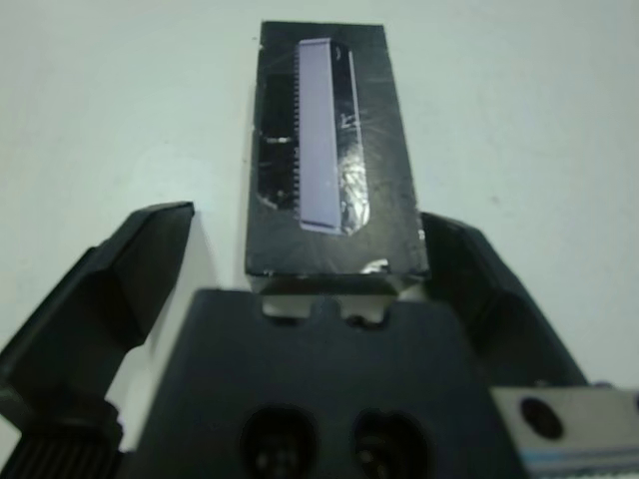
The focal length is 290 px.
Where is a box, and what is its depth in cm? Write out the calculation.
Position in the image: (335, 227)
Opposite edges: (252, 157), (407, 157)
Size in the image = 407 − 252 = 155 px
Physical size ≈ 5.1 cm
Depth = focal length × physical size ÷ size in the image = 290 × 5.1 ÷ 155 = 9.5 cm
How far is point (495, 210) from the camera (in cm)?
12.7
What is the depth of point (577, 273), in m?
0.116
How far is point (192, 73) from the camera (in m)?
0.153
